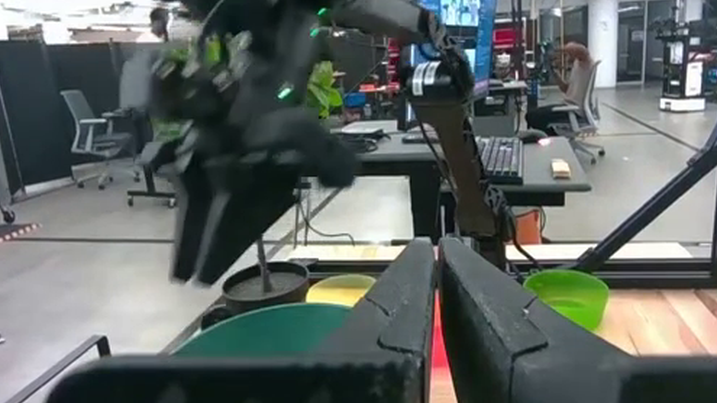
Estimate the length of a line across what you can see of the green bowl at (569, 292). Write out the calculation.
True span ≈ 11.1 cm
Edge pixels: (533, 274), (604, 309)
Span in the image = √((604 - 533)² + (309 - 274)²) = 79 px
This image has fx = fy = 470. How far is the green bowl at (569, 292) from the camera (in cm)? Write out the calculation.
Distance from the camera = focal length · true span / span in the image = 470 · 11.1 / 79 = 66.0 cm
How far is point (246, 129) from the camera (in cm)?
29.5
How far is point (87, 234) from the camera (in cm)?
376.7
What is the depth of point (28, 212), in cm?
442.8
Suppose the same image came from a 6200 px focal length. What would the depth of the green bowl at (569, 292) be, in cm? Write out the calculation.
Distance from the camera = focal length · true span / span in the image = 6200 · 11.1 / 79 = 871.1 cm
